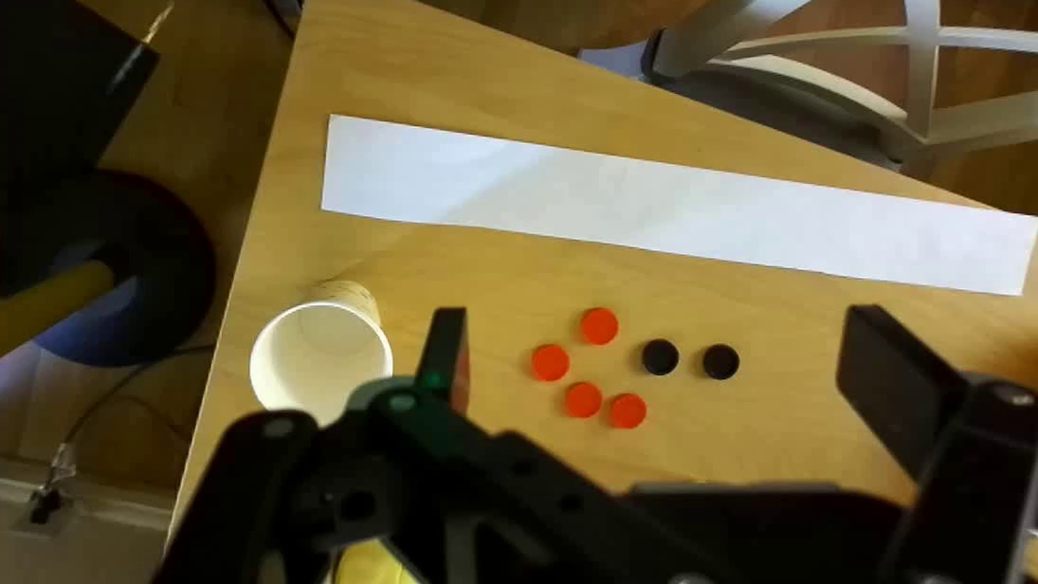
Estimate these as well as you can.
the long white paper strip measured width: 73 millimetres
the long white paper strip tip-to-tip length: 623 millimetres
